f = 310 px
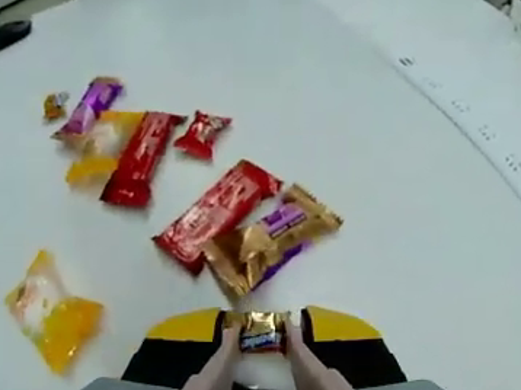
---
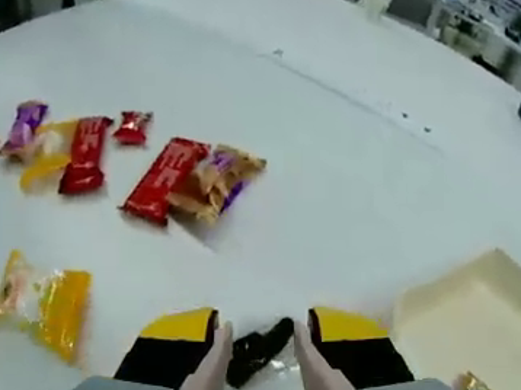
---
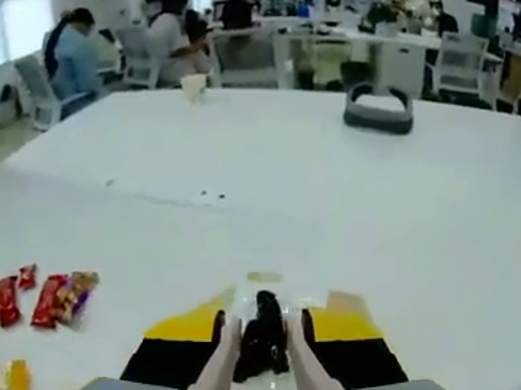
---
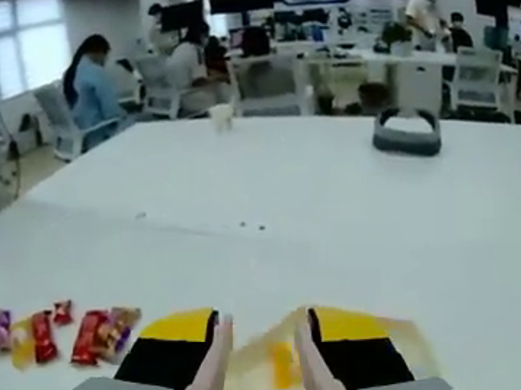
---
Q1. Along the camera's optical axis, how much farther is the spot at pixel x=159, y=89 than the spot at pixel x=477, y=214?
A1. Roughly 1889 mm

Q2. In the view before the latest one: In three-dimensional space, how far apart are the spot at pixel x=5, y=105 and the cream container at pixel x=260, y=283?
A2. Roughly 5281 mm

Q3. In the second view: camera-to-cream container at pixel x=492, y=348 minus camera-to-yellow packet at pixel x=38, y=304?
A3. Roughly 29 mm

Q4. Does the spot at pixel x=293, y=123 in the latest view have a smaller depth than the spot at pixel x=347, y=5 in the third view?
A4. Yes

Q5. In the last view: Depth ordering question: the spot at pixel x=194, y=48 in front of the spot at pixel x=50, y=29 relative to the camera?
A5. Yes

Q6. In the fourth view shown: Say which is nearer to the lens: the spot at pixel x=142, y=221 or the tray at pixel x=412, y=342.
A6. The tray at pixel x=412, y=342

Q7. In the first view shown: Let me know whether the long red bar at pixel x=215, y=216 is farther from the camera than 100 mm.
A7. Yes

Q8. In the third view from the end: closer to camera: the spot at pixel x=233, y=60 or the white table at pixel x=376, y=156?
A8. The white table at pixel x=376, y=156

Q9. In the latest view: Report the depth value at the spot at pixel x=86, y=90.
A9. Roughly 1584 mm

